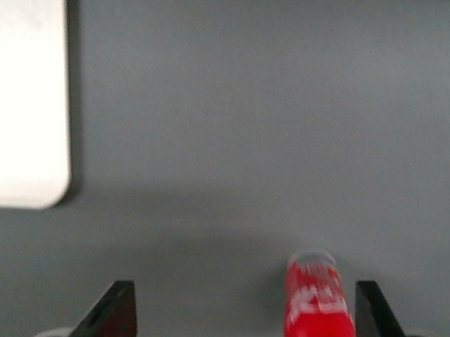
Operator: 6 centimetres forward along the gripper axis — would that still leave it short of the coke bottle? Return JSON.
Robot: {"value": true}
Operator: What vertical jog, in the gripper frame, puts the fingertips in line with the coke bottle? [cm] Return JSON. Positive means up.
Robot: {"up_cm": -8.7}
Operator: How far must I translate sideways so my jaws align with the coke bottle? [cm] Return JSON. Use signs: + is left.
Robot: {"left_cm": -4.5}
